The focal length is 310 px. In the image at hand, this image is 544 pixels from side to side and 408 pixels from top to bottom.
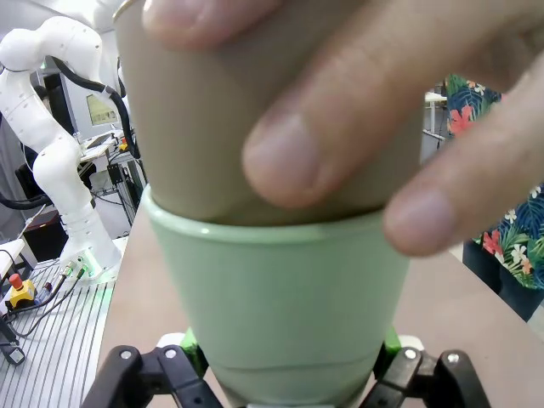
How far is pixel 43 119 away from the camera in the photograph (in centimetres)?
58.8

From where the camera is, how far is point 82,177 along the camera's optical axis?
7.745ft

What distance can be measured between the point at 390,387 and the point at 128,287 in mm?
546

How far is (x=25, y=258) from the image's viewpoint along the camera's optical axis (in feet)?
6.450

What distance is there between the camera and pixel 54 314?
2.155 feet

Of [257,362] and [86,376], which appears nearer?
[257,362]

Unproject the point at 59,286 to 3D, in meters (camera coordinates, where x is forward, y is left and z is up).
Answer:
(0.686, 0.593, -0.202)

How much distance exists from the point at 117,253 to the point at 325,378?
0.915 metres

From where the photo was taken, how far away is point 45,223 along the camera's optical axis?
1.842 meters

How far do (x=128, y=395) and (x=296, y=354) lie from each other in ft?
0.186

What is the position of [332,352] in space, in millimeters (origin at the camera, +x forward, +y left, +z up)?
(81, -18, -40)

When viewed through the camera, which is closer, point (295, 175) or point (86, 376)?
point (295, 175)

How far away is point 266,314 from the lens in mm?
71

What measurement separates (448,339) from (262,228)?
391 mm

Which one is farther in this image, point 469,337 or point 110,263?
point 110,263

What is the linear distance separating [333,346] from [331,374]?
1.7 cm

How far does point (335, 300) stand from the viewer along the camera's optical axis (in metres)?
0.069

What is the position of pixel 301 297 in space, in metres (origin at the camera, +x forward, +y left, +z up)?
(0.067, -0.007, -0.019)

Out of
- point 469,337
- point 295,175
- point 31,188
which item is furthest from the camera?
point 31,188

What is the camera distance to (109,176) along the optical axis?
2249 millimetres

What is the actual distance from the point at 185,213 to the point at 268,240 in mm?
19

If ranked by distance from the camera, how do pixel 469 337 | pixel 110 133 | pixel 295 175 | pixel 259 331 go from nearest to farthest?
pixel 295 175 → pixel 259 331 → pixel 469 337 → pixel 110 133

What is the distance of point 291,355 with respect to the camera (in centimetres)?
8.0
